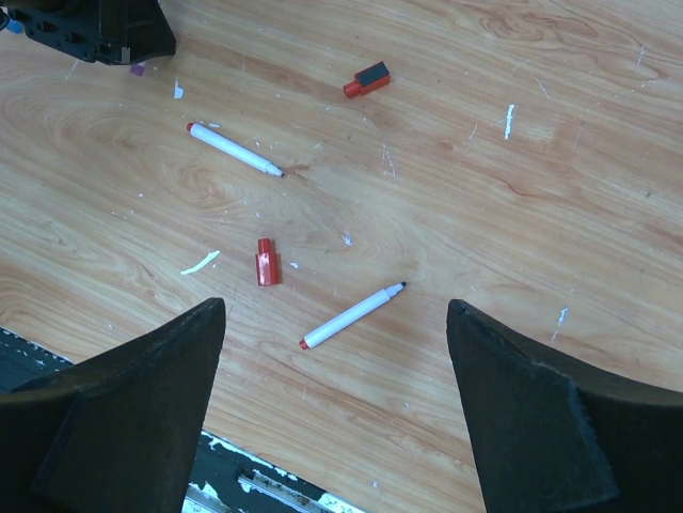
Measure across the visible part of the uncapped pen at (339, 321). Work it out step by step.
Real size ≈ 8.5 cm
Endpoints: (301, 346), (404, 282)
Apparent size = √((404 − 301)² + (346 − 282)²) = 121 px
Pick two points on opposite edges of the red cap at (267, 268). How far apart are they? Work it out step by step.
Real size ≈ 3.4 cm
Endpoints: (264, 238), (270, 285)
Apparent size = √((270 − 264)² + (285 − 238)²) = 47 px
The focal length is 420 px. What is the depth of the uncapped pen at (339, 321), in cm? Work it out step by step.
Depth = focal length × real size / apparent size = 420 × 8.5 / 121 = 29.5 cm
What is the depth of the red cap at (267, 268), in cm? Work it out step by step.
Depth = focal length × real size / apparent size = 420 × 3.4 / 47 = 30.4 cm
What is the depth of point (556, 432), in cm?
7.5
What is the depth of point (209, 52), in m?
0.325
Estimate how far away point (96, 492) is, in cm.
7.3
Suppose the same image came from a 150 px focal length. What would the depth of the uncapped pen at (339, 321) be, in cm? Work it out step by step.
Depth = focal length × real size / apparent size = 150 × 8.5 / 121 = 10.5 cm
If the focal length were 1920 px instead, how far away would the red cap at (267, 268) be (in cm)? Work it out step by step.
Depth = focal length × real size / apparent size = 1920 × 3.4 / 47 = 138.9 cm
